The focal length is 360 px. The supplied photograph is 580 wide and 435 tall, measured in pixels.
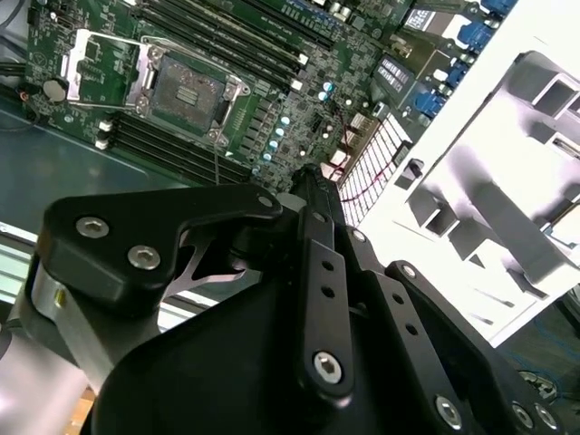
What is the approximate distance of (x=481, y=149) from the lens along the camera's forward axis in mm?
367

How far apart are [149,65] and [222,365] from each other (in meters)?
0.32

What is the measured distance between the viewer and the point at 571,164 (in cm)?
37.1

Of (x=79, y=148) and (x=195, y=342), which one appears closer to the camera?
(x=195, y=342)

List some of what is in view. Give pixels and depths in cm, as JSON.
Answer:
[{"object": "black socket", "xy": [186, 91], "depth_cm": 33.1}]

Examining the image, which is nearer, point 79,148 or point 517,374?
point 517,374

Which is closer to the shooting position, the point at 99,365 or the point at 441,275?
the point at 99,365

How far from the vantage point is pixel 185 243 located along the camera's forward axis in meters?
0.09

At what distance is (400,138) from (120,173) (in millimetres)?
265

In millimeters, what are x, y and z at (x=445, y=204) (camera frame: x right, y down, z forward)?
(170, -11, 388)

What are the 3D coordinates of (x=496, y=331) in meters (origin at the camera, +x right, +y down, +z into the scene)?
(0.302, 0.170, 0.517)

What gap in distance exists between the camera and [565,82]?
0.29 metres

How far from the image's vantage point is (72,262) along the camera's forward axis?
69 millimetres

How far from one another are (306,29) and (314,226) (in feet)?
0.80

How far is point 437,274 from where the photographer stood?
463 millimetres

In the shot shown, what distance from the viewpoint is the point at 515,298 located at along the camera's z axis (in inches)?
18.96

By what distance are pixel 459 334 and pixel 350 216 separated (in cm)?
16.3

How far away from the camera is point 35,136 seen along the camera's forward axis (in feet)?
1.11
